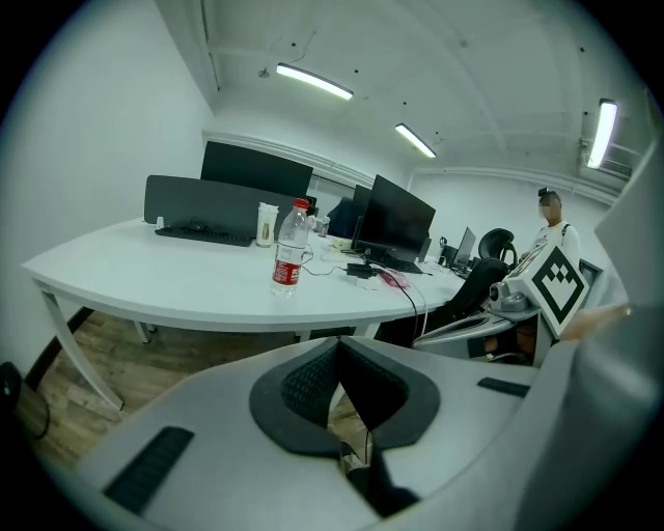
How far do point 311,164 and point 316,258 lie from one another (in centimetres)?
320.2

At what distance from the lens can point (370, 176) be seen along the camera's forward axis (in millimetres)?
3552

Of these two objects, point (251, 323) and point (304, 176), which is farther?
point (304, 176)

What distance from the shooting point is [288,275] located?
34.1 cm

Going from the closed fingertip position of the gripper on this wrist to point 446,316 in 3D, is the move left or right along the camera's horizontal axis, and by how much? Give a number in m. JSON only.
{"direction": "right", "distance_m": 0.501}

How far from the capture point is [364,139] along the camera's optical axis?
10.223 ft

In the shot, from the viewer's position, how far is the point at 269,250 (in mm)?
675

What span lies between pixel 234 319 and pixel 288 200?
0.645m

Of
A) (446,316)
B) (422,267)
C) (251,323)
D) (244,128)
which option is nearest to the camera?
(251,323)

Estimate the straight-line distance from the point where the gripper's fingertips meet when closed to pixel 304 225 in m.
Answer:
0.271

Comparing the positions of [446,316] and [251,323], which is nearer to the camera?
[251,323]

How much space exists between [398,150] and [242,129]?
3.744 meters

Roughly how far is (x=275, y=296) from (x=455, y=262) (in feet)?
5.363

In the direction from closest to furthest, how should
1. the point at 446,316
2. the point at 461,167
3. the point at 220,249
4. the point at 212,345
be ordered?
the point at 220,249
the point at 446,316
the point at 212,345
the point at 461,167

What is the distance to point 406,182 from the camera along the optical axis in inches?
158.85

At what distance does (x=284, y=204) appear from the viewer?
29.43 inches

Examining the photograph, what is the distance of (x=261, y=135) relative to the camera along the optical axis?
2401 mm

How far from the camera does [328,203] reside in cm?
392.1

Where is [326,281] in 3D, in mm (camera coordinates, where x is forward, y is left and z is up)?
(522, 26, -63)

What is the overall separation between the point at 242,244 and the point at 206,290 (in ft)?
1.247

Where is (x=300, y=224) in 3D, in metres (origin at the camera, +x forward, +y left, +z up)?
(0.327, 0.072, 0.082)

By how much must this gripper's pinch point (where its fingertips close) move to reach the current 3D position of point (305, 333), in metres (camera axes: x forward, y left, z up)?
(0.944, 0.212, -0.453)

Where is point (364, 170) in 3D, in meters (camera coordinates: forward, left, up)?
(3.473, -0.748, 2.258)

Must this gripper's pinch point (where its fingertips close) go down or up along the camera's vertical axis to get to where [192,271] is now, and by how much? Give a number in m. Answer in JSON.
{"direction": "up", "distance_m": 0.031}

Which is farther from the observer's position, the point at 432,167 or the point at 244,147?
the point at 432,167

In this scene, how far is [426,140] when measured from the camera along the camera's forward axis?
2.653m

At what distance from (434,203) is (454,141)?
61.28 inches
